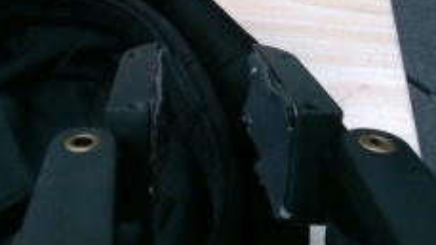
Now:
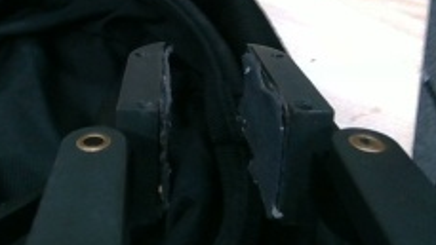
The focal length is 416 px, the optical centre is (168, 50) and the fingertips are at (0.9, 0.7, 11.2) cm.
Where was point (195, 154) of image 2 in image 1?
[175, 153]
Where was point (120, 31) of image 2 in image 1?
[88, 65]
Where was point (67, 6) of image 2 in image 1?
[31, 49]
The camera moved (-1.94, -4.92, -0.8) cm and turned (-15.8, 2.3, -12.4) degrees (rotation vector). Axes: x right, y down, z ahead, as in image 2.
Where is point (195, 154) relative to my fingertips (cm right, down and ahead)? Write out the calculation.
Match in image 1: (175, 153)
Lens distortion: small
Without the rotation = (175, 153) rotated by (15.8, -2.3, 12.4) degrees = (149, 34)
Parallax in y = 34 − 154 = -120 px
Pixels from centre = 34 − 50 = -16 px
Depth = (focal length × move down − pixels from centre × move ahead) ÷ parallax = (416 × (-4.92) − (-16) × (-0.8)) ÷ (-120) = (-2046.72 − 12.8) ÷ (-120) = -2059.52 ÷ (-120) = 17.2 cm
Right of the camera = (x − centre x) × depth ÷ focal length = (195 − 168) × 17.2 ÷ 416 = 1.1 cm
Down from the camera = (y − centre y) × depth ÷ focal length = (154 − 50) × 17.2 ÷ 416 = 4.3 cm
Offset = (right, down, depth) − fingertips = (1.1, 4.3, 17.2) − (0.9, 0.7, 11.2) = (0.2, 3.6, 6.0) cm
Between the fingers? no
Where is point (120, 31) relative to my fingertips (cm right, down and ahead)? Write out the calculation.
Match in image 1: (88, 65)
Lens distortion: small
Without the rotation = (88, 65) rotated by (15.8, -2.3, 12.4) degrees = (79, -72)
Parallax in y = -72 − 31 = -103 px
Pixels from centre = -72 − 50 = -122 px
Depth = (focal length × move down − pixels from centre × move ahead) ÷ parallax = (416 × (-4.92) − (-122) × (-0.8)) ÷ (-103) = (-2046.72 − 97.6) ÷ (-103) = -2144.32 ÷ (-103) = 20.8 cm
Right of the camera = (x − centre x) × depth ÷ focal length = (120 − 168) × 20.8 ÷ 416 = -2.4 cm
Down from the camera = (y − centre y) × depth ÷ focal length = (31 − 50) × 20.8 ÷ 416 = -0.9 cm
Offset = (right, down, depth) − fingertips = (-2.4, -0.9, 20.8) − (0.9, 0.7, 11.2) = (-3.3, -1.6, 9.6) cm
Between the fingers? no
